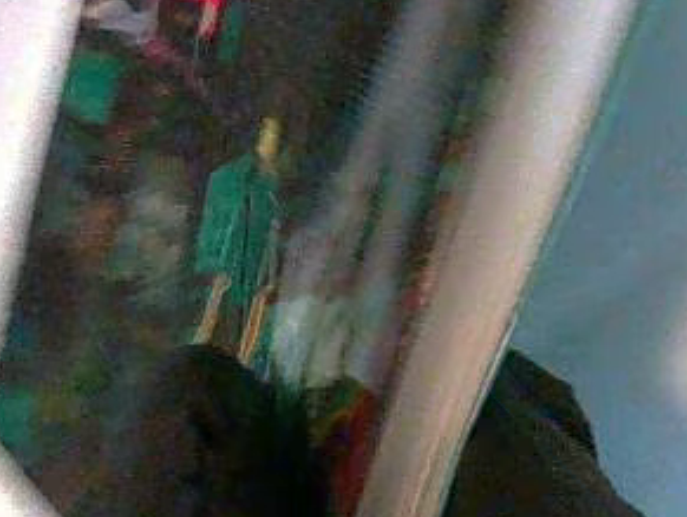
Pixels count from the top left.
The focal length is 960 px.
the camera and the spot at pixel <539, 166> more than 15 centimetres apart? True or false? false
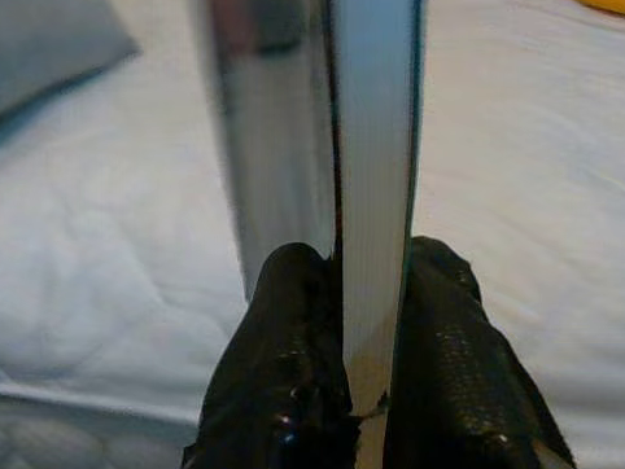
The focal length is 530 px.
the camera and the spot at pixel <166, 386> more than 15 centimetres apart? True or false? true
